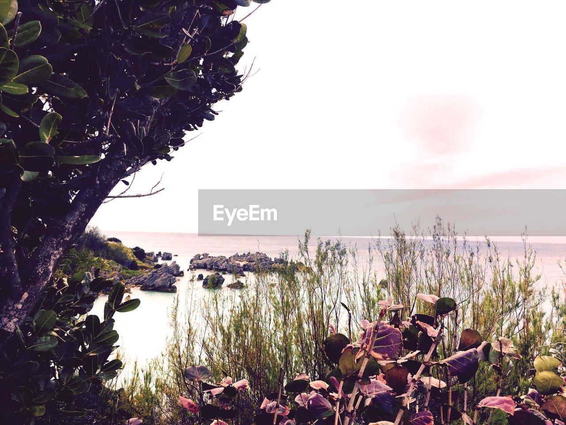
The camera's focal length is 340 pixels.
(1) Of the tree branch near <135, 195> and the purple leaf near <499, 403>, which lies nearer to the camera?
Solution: the purple leaf
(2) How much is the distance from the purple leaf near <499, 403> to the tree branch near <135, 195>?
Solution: 1488 millimeters
